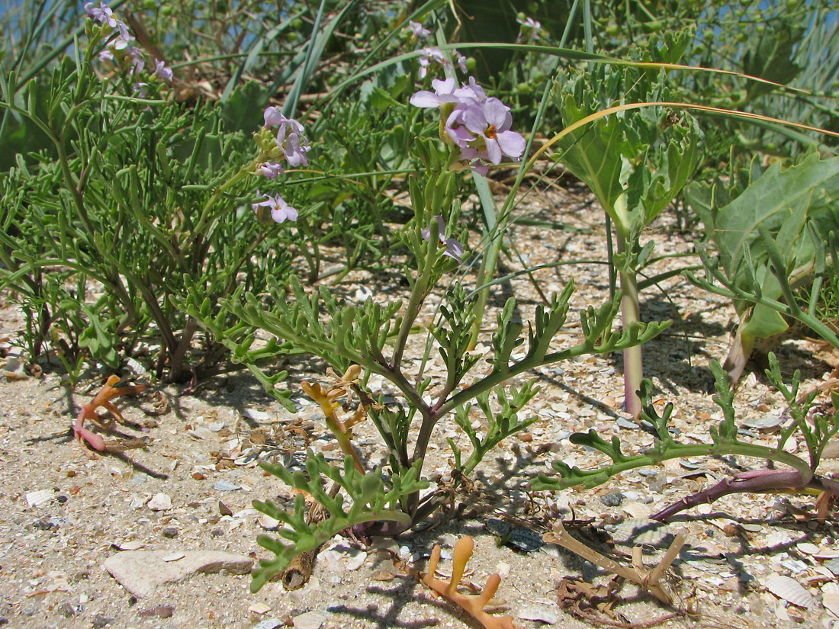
Prompt: Estimate how far from the lens the green stem at x=416, y=296 is. Answer in a sentence.
Response: The estimated depth of the green stem at x=416, y=296 from the camera is 0.336 metres.

Prompt: Which is further into the scene, the pink flower at x=473, y=123 or the thick plant stem at x=628, y=321? Answer in a sentence.
Response: Comparing the thick plant stem at x=628, y=321 and the pink flower at x=473, y=123, the more distant object is the thick plant stem.

Prompt: How wide does the hand have to open to take the thick plant stem at x=628, y=321? Answer in a sentence.
Response: The physical width of the thick plant stem at x=628, y=321 comes out to 0.009 metres.

Prompt: between the gray stone at x=165, y=572 and the lilac flower cluster at x=275, y=157 which is further from camera
Answer in a sentence.
Response: Between the gray stone at x=165, y=572 and the lilac flower cluster at x=275, y=157, the more distant from the lens is the lilac flower cluster.

